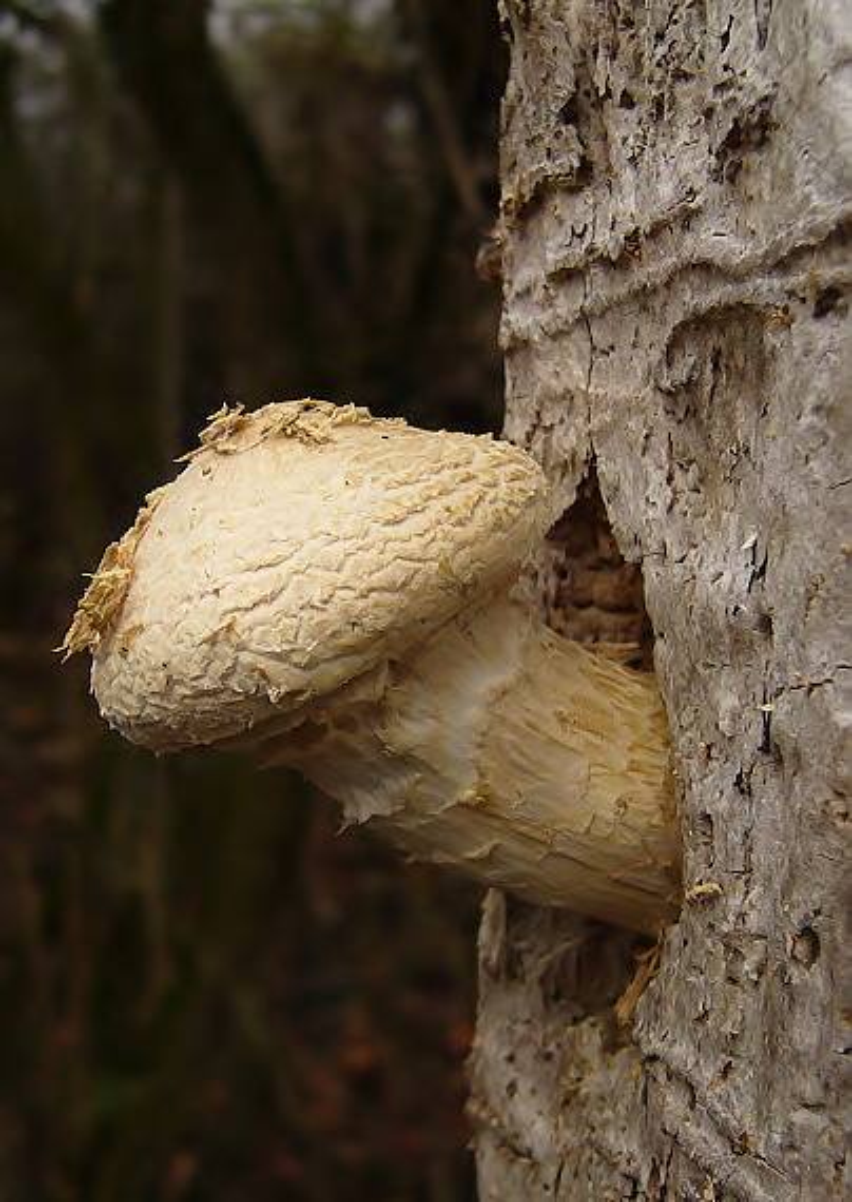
length estimate for the mushroom cap at (296, 566) - 7.3 centimeters.
length estimate for the mushroom stem at (507, 764) - 6.4 centimeters.
the mushroom stem at (507, 764) width (real) - 4.2 centimeters.
direct distance the mushroom stem at (507, 764)–the mushroom cap at (296, 566) - 5.5 centimeters.
